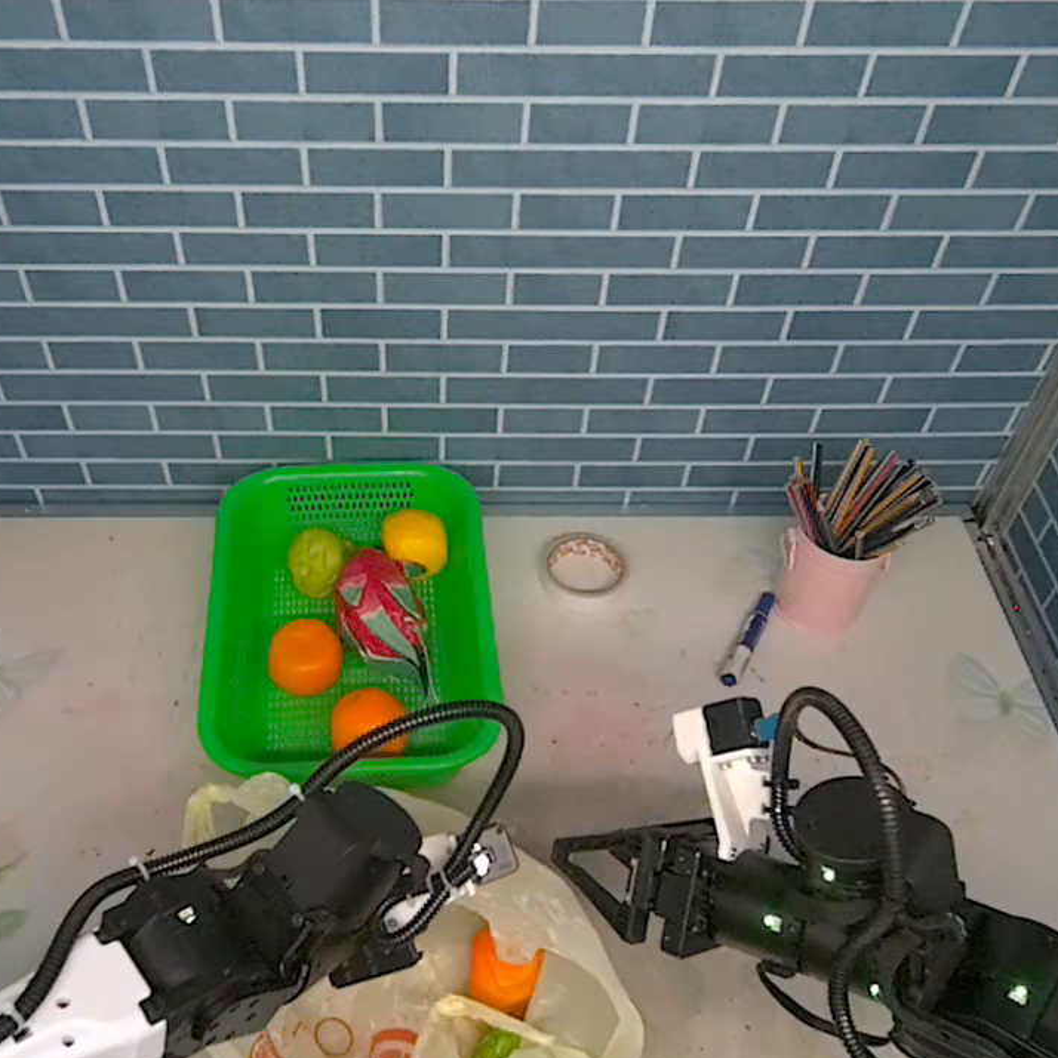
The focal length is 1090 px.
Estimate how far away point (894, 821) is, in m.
0.491
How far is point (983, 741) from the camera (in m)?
1.055
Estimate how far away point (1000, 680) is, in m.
1.101
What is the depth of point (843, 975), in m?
0.553
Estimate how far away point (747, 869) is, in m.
0.614
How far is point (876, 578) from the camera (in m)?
1.087
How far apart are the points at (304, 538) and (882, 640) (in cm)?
60.6
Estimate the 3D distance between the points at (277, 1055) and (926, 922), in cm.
45.2
